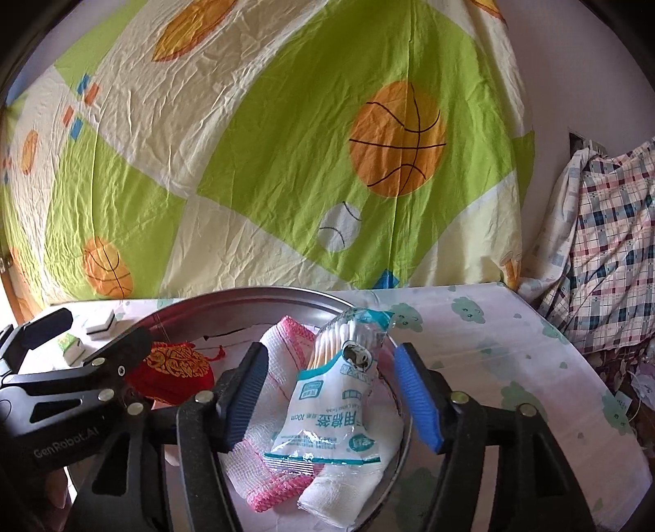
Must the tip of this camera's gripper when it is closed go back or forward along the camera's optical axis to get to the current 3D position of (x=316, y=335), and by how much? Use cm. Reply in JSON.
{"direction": "forward", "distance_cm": 6.6}

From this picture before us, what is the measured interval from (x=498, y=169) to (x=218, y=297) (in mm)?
392

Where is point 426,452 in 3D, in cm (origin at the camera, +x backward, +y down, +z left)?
(-14.2, 12.4, -7.0)

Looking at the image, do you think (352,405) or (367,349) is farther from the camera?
(367,349)

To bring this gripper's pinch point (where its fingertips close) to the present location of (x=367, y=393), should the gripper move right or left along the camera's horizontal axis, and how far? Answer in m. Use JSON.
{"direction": "right", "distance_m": 0.020}

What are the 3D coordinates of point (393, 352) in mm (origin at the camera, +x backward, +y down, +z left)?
(-158, 47, -42)

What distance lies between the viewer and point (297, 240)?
1.167 feet

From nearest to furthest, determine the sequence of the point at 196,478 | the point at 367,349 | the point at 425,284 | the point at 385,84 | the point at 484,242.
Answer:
the point at 196,478, the point at 367,349, the point at 385,84, the point at 484,242, the point at 425,284

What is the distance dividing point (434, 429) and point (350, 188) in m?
0.304

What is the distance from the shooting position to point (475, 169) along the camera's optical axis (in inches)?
11.10

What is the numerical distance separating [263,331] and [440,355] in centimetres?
19.6

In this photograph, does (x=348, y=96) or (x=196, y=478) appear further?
(x=348, y=96)

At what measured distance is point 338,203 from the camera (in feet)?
1.077

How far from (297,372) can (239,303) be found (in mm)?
132

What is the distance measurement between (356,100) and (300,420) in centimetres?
35.0

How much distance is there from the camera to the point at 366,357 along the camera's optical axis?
150 mm

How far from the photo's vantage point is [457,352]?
9.29 inches

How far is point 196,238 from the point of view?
350mm

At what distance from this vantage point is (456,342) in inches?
9.87

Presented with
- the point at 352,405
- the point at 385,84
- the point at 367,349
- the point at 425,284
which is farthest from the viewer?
the point at 425,284

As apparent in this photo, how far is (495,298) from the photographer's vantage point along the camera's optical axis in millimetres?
320

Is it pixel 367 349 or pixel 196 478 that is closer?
pixel 196 478

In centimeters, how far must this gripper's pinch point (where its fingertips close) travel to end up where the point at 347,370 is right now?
1.7

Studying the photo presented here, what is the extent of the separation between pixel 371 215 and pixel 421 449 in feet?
0.931

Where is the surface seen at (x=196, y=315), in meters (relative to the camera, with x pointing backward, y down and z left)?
(-0.259, 0.039, 0.154)

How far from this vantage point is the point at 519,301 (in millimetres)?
300

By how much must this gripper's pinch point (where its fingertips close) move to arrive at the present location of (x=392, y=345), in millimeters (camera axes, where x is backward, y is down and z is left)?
(-34, 7, -41)
